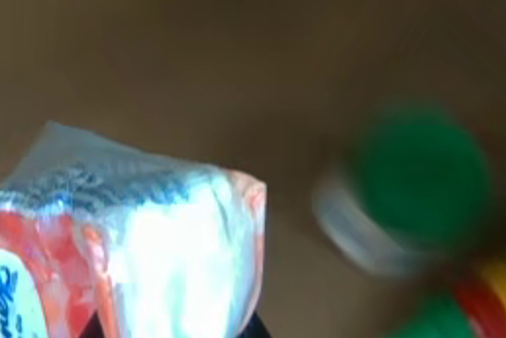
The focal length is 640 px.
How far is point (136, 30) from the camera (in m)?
0.440
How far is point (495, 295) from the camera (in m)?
0.333
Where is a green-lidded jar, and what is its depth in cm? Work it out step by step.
Location: (403, 199)
Opposite edges: (348, 256), (470, 134)
Size in pixels = √((470 − 348)² + (256 − 134)²) = 173 px
True size ≈ 9.6 cm
Depth = focal length × true size / size in pixels = 640 × 9.6 / 173 = 35.5 cm
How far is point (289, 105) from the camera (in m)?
0.422
